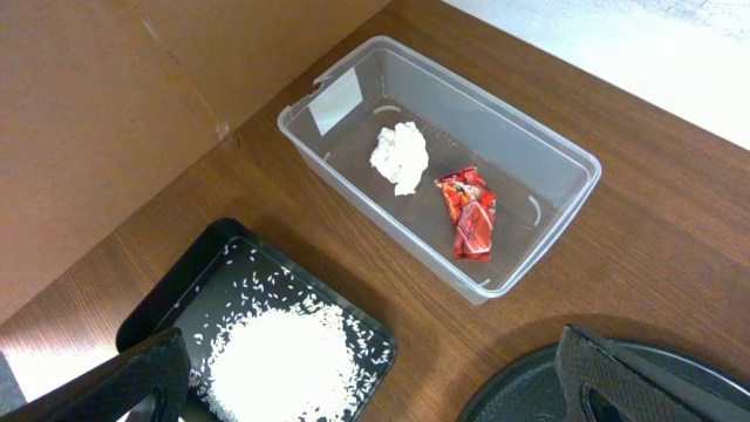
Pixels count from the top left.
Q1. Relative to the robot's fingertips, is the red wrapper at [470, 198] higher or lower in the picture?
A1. Higher

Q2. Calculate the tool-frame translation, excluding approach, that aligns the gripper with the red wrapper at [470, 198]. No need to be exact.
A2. Right by 11 cm, then down by 11 cm

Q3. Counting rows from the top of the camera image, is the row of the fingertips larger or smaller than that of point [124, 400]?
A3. Smaller

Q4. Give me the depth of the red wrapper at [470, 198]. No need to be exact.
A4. 44 cm

